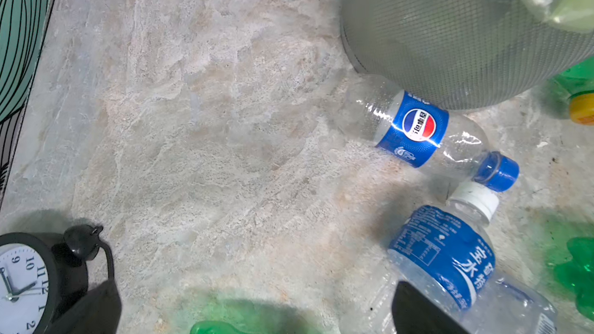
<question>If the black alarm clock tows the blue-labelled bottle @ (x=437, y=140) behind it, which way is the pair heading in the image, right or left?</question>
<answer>left</answer>
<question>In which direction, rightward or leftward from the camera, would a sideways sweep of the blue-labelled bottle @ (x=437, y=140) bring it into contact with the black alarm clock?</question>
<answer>leftward</answer>
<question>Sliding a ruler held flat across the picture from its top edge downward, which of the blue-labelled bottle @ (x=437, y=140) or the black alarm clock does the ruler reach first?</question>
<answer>the blue-labelled bottle</answer>
